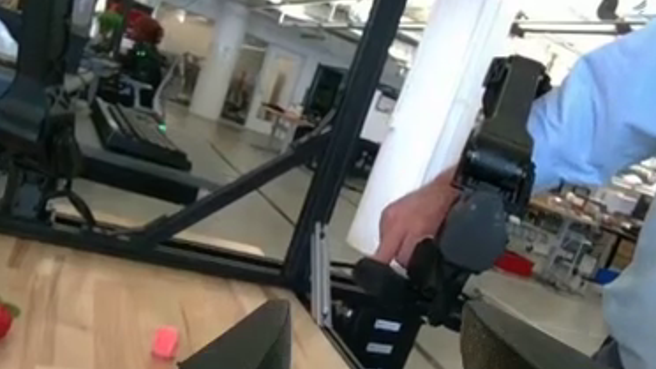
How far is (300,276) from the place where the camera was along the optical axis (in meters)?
0.821

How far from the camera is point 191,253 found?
0.769 metres

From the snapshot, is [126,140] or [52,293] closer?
[52,293]

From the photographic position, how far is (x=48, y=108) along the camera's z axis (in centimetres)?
61.6

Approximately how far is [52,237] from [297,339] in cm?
31.7

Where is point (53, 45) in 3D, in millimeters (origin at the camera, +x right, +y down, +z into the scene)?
(-285, -144, 600)

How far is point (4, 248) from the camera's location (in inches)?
24.38

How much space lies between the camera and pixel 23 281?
563mm

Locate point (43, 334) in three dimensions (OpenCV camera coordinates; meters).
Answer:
(-0.247, 0.130, 0.484)

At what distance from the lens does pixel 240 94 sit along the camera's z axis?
15.298ft

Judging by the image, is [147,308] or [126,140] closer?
[147,308]

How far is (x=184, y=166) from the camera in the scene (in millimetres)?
1043

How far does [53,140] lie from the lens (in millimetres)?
644

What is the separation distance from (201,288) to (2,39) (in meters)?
0.715

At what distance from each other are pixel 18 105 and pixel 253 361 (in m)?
0.632

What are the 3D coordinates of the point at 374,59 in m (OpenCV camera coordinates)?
(0.062, -0.165, 0.775)

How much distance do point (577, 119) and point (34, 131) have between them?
560mm

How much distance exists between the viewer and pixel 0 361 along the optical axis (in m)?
0.428

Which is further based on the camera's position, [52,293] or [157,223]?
[157,223]

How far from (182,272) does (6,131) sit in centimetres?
26.0

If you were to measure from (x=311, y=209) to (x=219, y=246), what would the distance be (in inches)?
5.87
